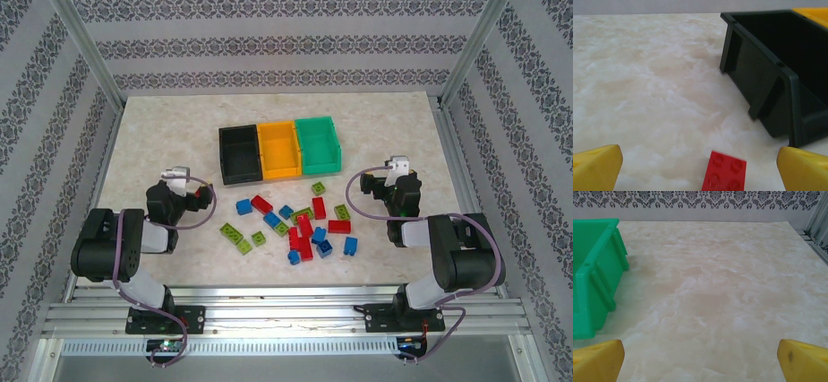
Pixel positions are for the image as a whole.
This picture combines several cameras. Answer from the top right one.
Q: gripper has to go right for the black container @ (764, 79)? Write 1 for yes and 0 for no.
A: 1
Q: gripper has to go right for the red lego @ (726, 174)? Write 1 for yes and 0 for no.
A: 1
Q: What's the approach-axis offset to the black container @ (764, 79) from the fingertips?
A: approx. 8.1 centimetres
